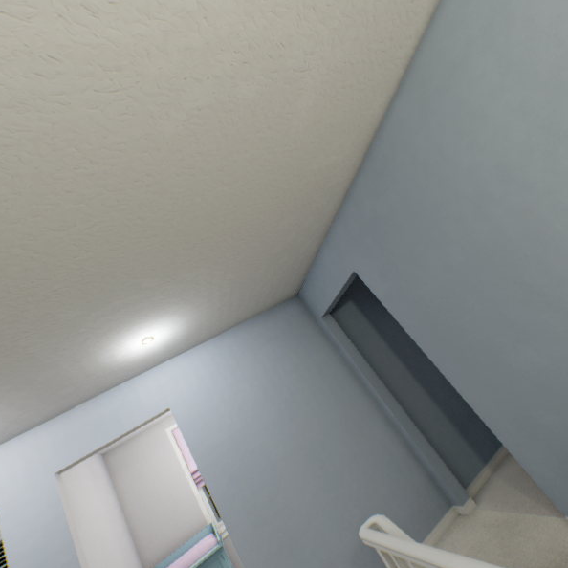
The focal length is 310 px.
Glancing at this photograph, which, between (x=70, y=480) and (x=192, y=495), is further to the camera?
(x=192, y=495)

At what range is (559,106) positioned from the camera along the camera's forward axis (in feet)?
4.05

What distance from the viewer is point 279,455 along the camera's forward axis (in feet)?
8.69

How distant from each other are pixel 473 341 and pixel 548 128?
1.20 m

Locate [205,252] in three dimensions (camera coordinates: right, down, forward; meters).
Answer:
(-0.49, -0.19, 1.88)

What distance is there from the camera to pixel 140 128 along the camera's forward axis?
1077 millimetres

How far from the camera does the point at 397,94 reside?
1736 mm

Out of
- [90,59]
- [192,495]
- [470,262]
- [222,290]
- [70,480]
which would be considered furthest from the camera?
[192,495]

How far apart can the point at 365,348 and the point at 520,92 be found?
2.58 meters

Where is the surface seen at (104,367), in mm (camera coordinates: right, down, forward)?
(-1358, 633, 2276)

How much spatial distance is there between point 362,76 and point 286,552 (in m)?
3.17

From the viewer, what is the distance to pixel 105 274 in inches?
60.3

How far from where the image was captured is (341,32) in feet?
4.10

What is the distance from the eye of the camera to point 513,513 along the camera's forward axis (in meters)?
2.30

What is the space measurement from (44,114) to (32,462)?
8.55 ft

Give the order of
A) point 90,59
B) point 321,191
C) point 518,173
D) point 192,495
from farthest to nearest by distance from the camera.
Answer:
point 192,495
point 321,191
point 518,173
point 90,59

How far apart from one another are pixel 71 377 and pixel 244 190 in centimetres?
179

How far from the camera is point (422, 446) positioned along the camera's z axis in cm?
283

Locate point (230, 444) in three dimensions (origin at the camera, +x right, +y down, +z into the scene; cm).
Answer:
(-46, 138, 262)

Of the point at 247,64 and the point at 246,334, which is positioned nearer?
the point at 247,64

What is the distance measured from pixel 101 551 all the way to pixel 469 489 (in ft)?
11.3

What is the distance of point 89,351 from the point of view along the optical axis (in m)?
1.99

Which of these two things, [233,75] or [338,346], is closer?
[233,75]
